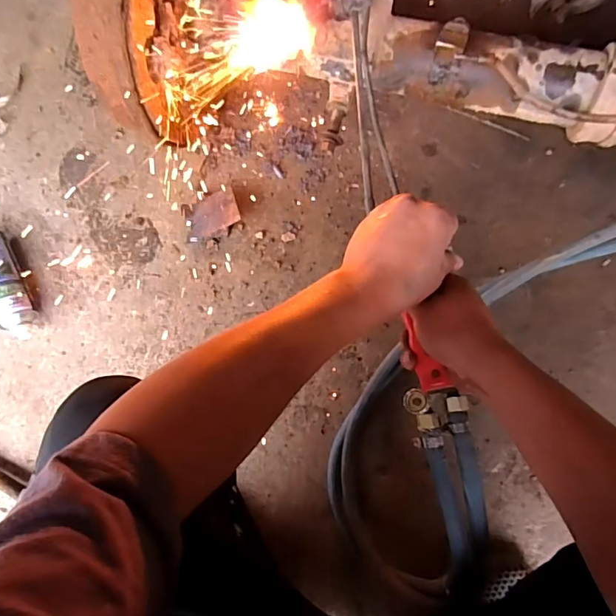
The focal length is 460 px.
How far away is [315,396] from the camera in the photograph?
27.56 inches

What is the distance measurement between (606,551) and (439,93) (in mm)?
492

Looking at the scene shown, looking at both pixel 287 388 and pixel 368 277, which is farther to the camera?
pixel 368 277

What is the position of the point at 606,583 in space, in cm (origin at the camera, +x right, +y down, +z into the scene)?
(19.5, 18.3, 30.1)

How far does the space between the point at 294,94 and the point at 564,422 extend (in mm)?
629

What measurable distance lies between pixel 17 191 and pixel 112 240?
7.66 inches

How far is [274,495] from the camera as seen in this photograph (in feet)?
2.247

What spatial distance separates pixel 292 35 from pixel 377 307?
0.388m

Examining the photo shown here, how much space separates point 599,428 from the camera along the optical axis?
1.088 ft

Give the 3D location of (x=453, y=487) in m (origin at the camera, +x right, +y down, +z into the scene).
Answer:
(0.134, 0.169, 0.426)

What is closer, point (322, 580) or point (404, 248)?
point (404, 248)

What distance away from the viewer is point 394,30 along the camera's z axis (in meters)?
0.558

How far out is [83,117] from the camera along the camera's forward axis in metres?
0.790

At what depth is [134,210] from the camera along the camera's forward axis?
0.766 meters

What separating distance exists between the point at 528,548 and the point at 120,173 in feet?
2.795

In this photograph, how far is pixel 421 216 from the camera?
38.4cm

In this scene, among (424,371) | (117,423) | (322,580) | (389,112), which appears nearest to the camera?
(117,423)

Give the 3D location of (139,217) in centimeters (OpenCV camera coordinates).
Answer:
(-28.1, -14.7, 76.4)

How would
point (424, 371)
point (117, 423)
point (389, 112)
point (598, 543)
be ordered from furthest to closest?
point (389, 112) > point (424, 371) > point (598, 543) > point (117, 423)

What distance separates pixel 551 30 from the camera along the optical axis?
72.3cm

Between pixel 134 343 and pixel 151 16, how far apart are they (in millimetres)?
445

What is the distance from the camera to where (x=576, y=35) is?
71.5 cm

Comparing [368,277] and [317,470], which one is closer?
[368,277]
